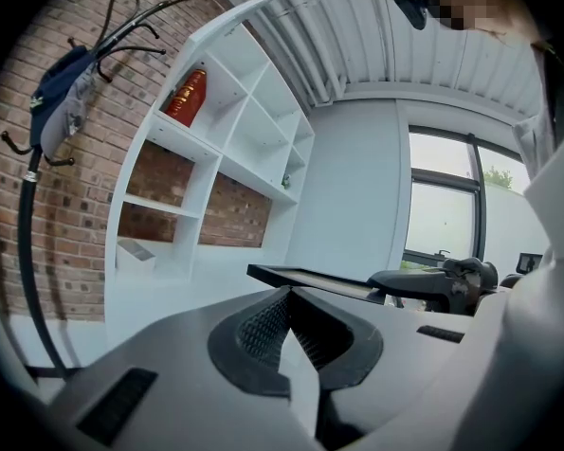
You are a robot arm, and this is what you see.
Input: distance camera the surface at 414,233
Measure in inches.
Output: The camera is 45.6 inches from the surface at 414,233.
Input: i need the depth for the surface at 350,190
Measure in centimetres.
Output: I'd estimate 123.4 centimetres.
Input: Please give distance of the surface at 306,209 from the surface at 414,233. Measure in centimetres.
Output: I'd say 118.8 centimetres.
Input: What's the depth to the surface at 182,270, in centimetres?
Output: That's 52.7 centimetres.
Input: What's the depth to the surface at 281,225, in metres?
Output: It's about 1.204 metres away.
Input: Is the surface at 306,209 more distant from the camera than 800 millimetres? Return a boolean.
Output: true
